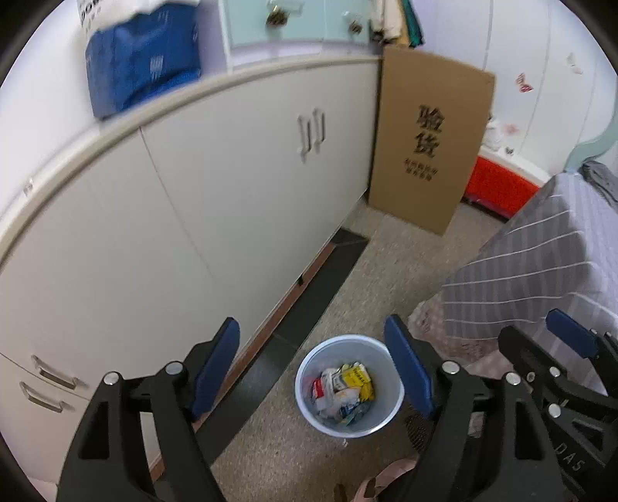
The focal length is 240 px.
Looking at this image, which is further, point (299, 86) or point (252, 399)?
point (252, 399)

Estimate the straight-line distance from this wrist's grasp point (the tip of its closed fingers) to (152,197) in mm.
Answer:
292

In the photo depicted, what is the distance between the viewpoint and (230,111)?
1.056 feet

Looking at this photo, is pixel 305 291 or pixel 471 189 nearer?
pixel 305 291

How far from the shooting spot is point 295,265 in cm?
80.6

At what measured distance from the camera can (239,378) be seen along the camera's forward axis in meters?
0.72

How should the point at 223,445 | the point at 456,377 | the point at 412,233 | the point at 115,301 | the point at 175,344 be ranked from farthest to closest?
the point at 412,233, the point at 223,445, the point at 175,344, the point at 115,301, the point at 456,377

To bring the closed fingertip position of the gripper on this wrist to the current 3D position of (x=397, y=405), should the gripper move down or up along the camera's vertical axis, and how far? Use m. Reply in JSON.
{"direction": "down", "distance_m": 0.292}

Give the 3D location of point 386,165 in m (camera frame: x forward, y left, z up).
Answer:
(1.005, -0.351, 0.425)

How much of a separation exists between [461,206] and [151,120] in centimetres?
154.9

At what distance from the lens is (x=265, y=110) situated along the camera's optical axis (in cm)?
38.4

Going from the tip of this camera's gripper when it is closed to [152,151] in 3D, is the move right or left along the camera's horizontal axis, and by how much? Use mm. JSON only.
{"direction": "left", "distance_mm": 211}

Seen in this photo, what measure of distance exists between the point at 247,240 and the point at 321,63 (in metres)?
0.47

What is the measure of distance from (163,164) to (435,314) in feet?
2.02

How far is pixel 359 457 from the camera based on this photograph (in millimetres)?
531

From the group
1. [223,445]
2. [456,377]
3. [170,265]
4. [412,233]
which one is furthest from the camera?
[412,233]

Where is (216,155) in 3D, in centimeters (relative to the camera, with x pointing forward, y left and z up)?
(34.3, 15.5, 16.8)

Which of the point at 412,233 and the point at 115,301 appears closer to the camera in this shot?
the point at 115,301

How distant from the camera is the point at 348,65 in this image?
0.53 m

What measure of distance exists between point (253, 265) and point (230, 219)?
17.2 centimetres

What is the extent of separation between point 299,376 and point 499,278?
44.9cm

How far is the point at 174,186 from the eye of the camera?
302 millimetres

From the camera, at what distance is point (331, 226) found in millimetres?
961

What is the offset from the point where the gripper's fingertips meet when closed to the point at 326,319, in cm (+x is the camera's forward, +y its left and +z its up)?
(72.0, -5.9, -19.4)

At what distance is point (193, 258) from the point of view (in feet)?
1.30

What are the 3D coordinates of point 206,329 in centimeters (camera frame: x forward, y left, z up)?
(50.6, 24.7, -16.9)

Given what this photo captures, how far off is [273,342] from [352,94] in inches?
34.92
